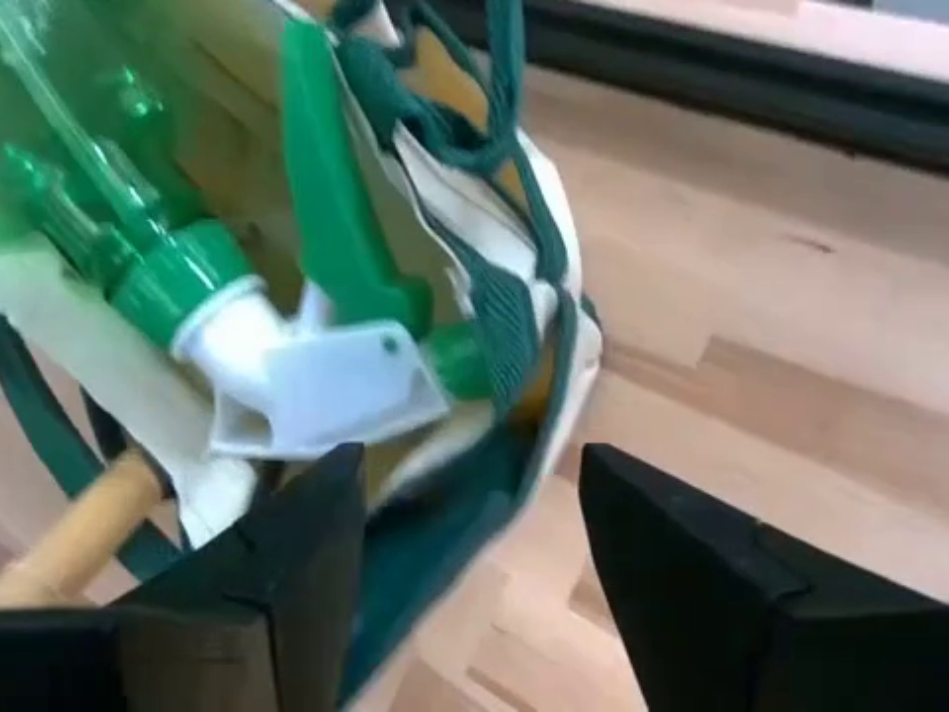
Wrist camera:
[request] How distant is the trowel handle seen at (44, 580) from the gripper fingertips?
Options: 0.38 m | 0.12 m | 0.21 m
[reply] 0.12 m
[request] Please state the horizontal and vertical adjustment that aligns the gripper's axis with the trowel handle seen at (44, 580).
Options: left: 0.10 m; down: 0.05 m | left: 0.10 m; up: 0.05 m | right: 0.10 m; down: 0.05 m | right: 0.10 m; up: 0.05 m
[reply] left: 0.10 m; down: 0.05 m
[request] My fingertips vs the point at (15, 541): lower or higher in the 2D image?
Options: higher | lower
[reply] higher
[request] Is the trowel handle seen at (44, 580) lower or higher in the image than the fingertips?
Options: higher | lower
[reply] lower
